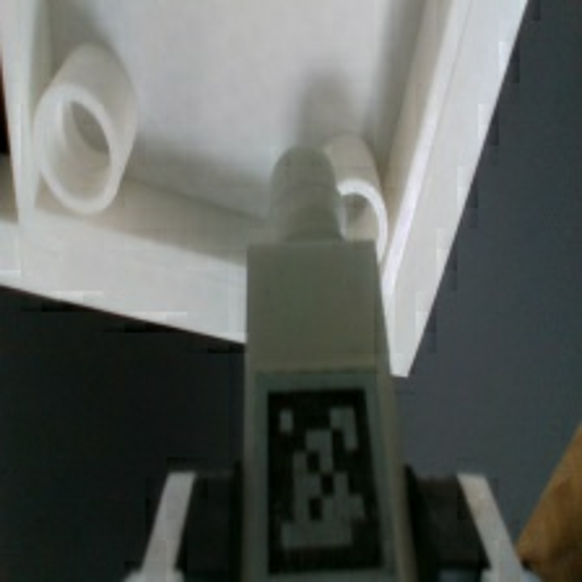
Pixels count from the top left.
- the point at <294, 97> observed depth: 18.5 cm.
- camera depth of the point at <97, 50>: 17.1 cm.
- measured distance the point at <139, 313> to the point at <294, 97>: 9.1 cm.
